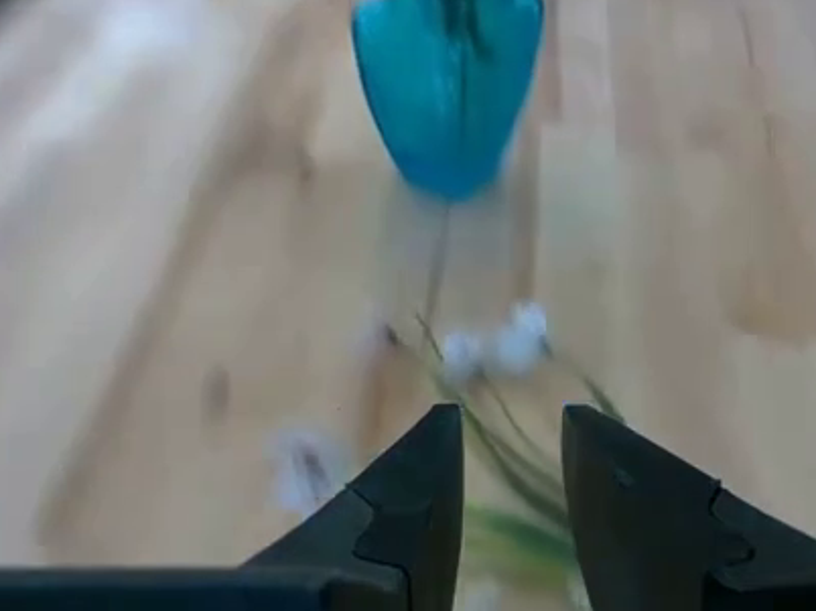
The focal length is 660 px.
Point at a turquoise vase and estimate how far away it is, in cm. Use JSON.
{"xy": [451, 27], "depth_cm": 27.8}
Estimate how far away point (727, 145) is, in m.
0.374
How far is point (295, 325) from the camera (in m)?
0.296
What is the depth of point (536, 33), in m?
0.299
